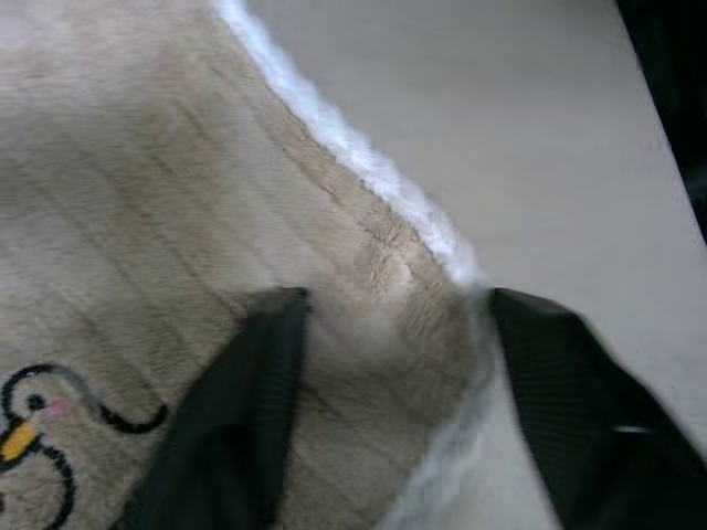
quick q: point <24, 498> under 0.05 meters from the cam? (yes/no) No
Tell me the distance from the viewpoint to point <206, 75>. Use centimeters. 10.9 centimeters
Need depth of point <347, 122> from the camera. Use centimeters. 11.1 centimeters
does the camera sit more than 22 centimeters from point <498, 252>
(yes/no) No
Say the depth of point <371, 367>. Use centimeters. 9.6 centimeters
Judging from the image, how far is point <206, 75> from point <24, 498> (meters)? 0.099 meters
